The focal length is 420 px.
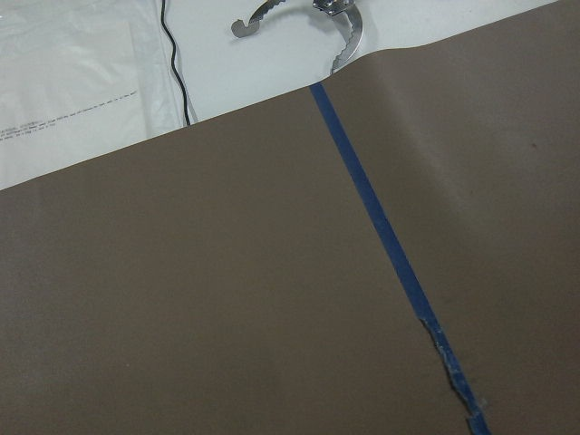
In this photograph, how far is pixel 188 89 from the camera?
0.502 meters

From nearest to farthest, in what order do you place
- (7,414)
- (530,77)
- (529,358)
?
(529,358) < (7,414) < (530,77)

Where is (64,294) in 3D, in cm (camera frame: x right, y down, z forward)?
(-15.7, 5.2, 29.3)

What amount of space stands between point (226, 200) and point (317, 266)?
0.278ft

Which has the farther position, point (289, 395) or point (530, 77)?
point (530, 77)

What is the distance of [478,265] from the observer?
0.266 m

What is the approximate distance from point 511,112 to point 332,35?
0.272 meters

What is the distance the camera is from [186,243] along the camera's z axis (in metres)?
0.298

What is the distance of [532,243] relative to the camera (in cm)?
26.7

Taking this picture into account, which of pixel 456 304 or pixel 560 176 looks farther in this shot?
pixel 560 176

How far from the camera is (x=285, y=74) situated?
49.5cm

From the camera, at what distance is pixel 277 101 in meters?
0.341

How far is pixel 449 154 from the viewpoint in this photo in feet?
0.991

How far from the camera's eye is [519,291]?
0.840ft

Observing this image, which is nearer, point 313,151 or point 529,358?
point 529,358

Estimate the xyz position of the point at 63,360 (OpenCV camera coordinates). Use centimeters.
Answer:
(-14.7, 9.1, 27.3)

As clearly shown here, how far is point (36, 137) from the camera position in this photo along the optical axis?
1.627ft

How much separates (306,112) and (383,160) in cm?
7.4

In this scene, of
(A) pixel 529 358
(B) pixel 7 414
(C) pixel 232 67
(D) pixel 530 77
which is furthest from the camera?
(C) pixel 232 67

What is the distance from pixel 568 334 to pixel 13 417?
13.36 inches

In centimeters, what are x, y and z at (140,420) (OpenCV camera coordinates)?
(-8.9, 12.0, 25.2)

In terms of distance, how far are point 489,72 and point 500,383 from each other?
0.230 m

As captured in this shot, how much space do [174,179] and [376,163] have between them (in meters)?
0.152
